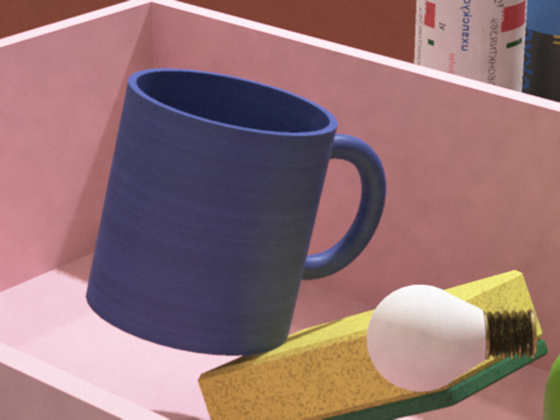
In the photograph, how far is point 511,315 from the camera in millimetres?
606

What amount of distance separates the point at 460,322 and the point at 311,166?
9.9 cm

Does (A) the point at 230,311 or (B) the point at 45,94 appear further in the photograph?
(B) the point at 45,94

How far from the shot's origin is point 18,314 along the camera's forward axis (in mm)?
824

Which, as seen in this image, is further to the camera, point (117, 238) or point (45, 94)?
point (45, 94)

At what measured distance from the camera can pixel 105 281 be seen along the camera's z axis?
68.0 cm

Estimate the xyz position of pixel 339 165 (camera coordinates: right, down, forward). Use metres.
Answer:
(0.027, -0.020, 0.822)

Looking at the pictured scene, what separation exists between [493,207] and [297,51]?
118 millimetres

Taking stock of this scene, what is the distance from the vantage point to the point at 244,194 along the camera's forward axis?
0.653m

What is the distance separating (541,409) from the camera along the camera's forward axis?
0.747 m

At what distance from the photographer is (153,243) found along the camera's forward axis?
66.2 cm

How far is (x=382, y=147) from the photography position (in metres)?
0.801

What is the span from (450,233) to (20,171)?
19.9 cm

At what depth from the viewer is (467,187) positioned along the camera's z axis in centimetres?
77.6

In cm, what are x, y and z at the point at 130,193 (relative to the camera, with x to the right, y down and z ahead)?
(-5.4, -0.6, 66.6)

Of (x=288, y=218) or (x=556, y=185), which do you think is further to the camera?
(x=556, y=185)

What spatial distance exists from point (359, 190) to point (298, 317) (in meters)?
0.063
